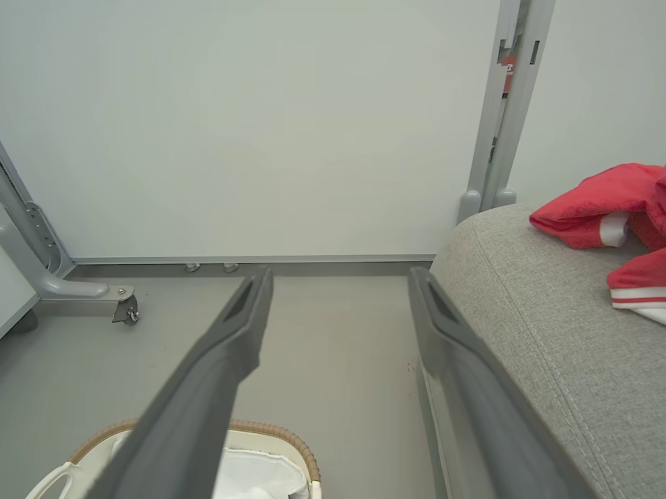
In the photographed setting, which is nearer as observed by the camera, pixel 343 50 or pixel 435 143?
pixel 343 50

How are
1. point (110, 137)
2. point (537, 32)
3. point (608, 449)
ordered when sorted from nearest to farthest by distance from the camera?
point (608, 449) → point (537, 32) → point (110, 137)

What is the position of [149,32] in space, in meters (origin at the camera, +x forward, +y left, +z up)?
(0.533, 0.297, 0.352)

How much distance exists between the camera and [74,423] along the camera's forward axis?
55.2 centimetres

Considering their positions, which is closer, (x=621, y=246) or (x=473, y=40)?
(x=621, y=246)

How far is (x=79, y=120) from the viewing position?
617 millimetres

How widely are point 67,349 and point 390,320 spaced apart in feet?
2.197

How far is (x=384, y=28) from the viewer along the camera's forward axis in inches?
20.67

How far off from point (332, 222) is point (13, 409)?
2.249ft

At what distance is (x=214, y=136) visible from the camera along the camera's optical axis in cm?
63.0

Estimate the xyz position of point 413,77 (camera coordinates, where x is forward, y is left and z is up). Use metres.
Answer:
(0.564, -0.134, 0.287)

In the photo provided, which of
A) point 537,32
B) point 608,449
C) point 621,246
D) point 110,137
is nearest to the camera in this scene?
point 608,449

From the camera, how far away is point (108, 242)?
2.544 ft

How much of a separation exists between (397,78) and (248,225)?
1.350 feet

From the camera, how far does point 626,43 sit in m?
0.515

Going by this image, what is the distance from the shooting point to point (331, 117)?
60.4 centimetres

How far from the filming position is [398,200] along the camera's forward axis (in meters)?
0.691

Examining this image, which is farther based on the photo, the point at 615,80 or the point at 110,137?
the point at 110,137

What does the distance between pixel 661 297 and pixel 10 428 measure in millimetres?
887

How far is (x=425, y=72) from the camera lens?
1.832 ft

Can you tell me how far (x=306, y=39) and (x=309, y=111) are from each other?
4.39 inches

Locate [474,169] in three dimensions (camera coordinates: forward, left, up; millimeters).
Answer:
(648, -271, 153)

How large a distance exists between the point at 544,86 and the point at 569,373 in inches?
20.47
